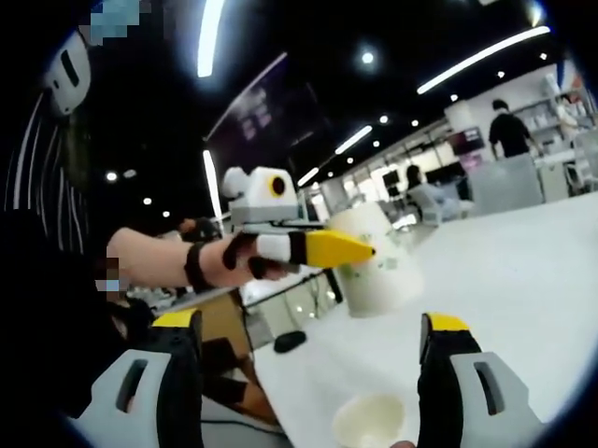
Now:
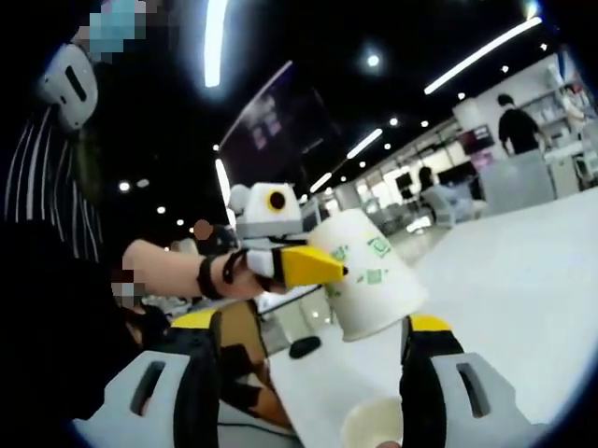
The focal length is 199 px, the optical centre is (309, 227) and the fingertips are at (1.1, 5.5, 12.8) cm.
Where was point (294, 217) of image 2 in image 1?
[292, 203]
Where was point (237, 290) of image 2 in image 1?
[231, 278]
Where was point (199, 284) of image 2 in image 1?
[186, 273]
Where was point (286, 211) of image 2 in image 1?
[285, 197]
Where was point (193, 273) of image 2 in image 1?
[181, 260]
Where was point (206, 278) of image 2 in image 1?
[194, 267]
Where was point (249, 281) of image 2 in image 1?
[244, 268]
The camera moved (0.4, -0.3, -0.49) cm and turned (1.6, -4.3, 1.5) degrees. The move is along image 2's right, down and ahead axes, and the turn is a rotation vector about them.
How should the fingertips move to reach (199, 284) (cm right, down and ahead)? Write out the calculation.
Same point in image 1: (186, 273)
Lens distortion: too large to triangulate
Estimated depth ≈ 27.3 cm
Right of the camera ≈ -17.5 cm
Down from the camera ≈ 9.0 cm
From the fingertips = (right, down, depth) - fingertips = (-17.5, 9.0, 27.3) - (1.1, 5.5, 12.8) = (-18.6, 3.5, 14.5) cm
Between the fingers? no
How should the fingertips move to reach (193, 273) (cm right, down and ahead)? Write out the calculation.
Same point in image 1: (181, 260)
Lens distortion: too large to triangulate
Estimated depth ≈ 27.9 cm
Right of the camera ≈ -18.8 cm
Down from the camera ≈ 7.4 cm
From the fingertips = (right, down, depth) - fingertips = (-18.8, 7.4, 27.9) - (1.1, 5.5, 12.8) = (-19.9, 1.9, 15.1) cm
Between the fingers? no
